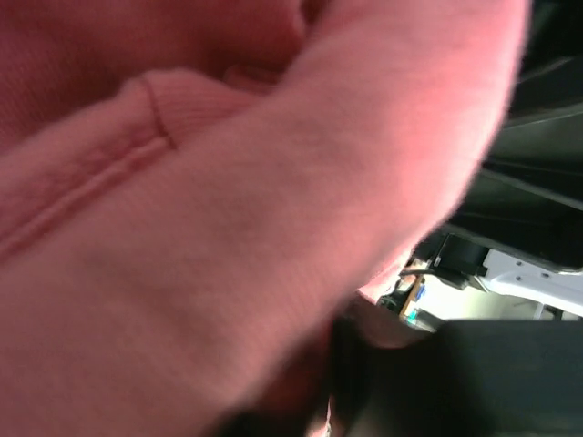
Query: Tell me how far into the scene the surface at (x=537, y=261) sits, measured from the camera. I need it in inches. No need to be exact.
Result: 4 inches
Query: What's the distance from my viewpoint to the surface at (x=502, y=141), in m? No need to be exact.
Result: 0.09 metres
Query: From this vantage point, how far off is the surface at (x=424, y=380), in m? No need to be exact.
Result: 0.03 metres
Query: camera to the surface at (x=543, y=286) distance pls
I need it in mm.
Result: 402 millimetres
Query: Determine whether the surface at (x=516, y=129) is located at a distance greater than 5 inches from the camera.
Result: No
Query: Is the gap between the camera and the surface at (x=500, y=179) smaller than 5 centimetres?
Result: No
